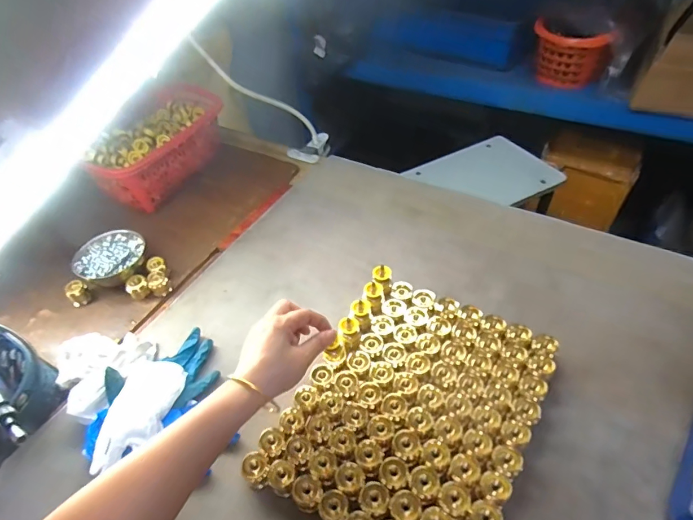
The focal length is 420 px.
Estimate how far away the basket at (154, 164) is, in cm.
81.9
